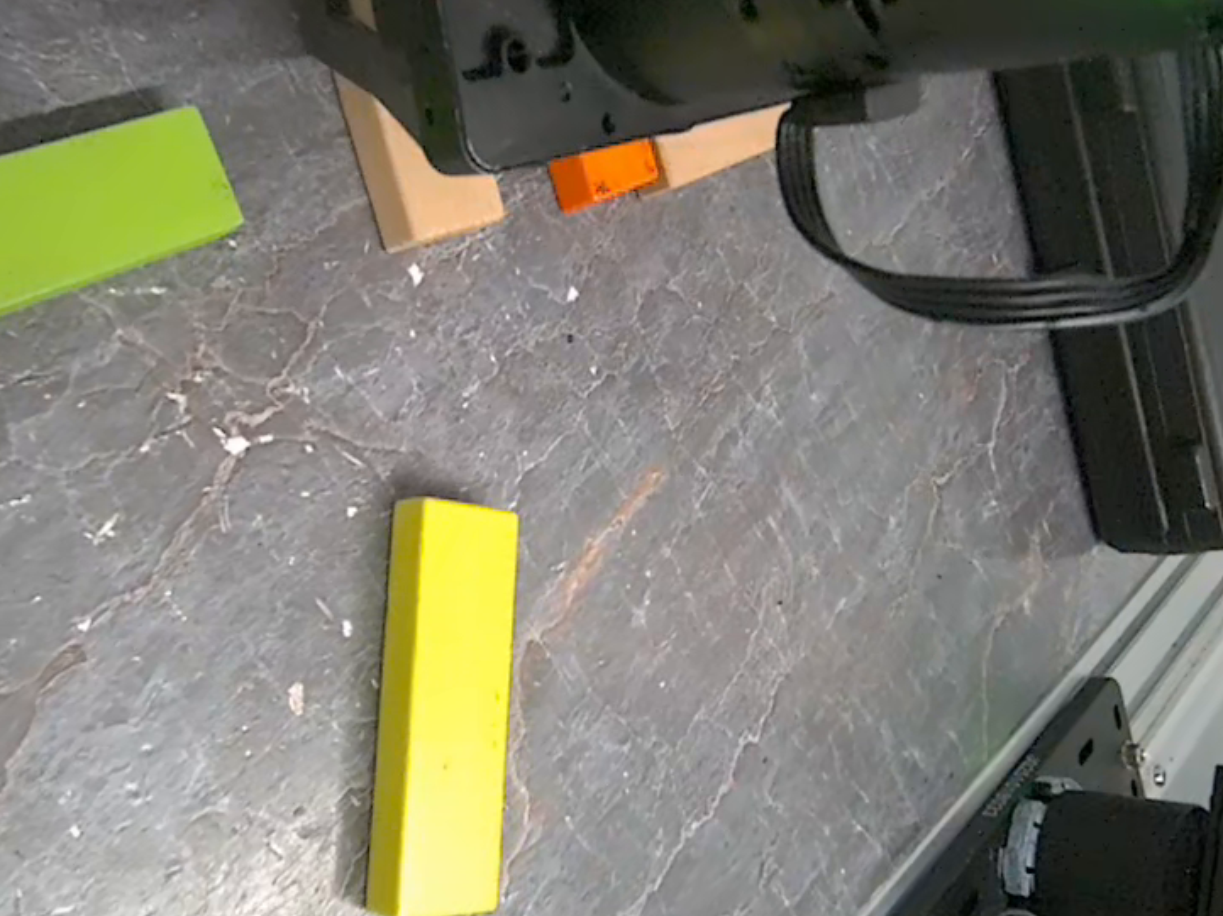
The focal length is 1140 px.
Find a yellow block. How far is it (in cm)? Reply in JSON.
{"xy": [459, 542], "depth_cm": 26.8}
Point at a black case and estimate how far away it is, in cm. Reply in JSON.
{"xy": [1205, 402], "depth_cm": 47.4}
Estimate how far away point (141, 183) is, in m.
0.23
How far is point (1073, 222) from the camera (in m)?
0.48
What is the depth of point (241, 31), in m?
0.26
